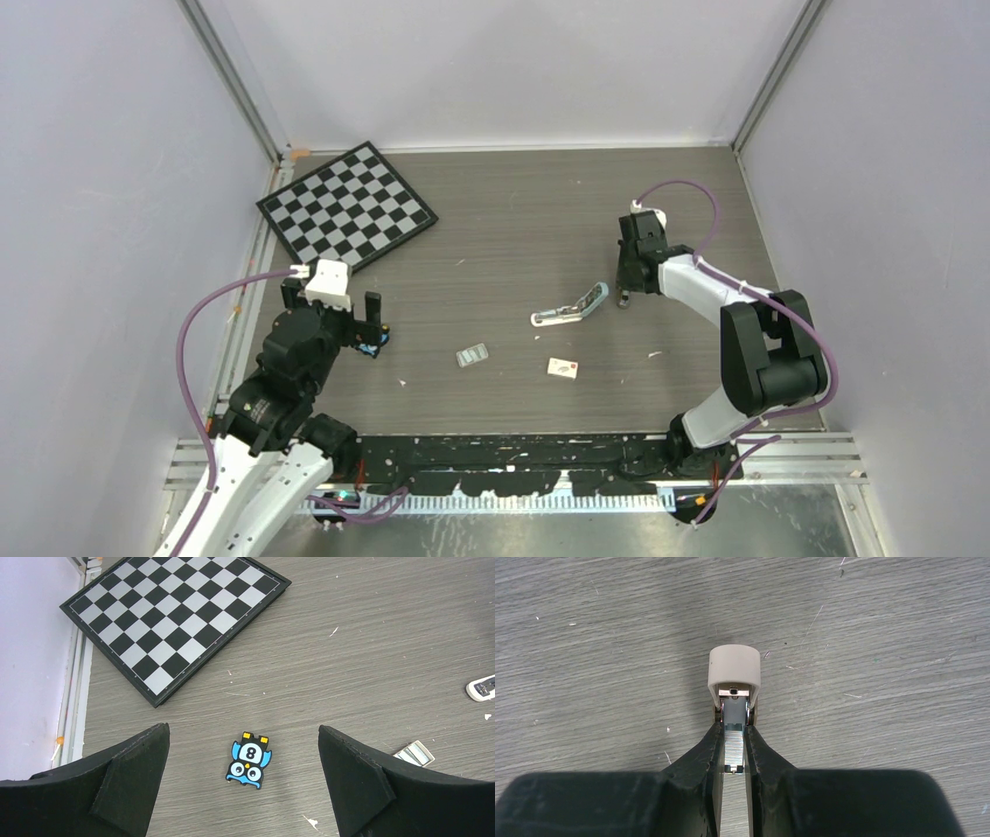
What's the z-distance of the tan rounded block at 733,668 from the camera in centimetres? Reply in plain English.
The tan rounded block at 733,668 is at a depth of 10.0 cm.

